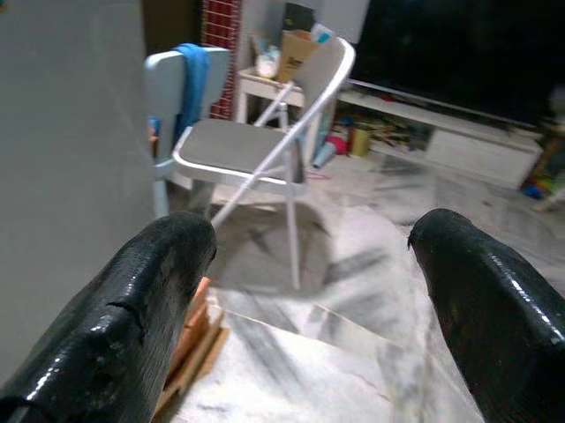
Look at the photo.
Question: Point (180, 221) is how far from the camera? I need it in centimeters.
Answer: Estimated at 8.6 cm.

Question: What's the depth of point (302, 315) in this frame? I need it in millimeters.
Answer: 1066 mm or so.

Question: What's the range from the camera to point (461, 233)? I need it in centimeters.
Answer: It's roughly 8.2 cm from the lens.

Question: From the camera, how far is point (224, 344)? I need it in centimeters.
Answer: 95.3 cm, roughly.

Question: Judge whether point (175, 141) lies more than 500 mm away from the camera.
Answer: Yes

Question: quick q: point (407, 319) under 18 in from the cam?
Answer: No

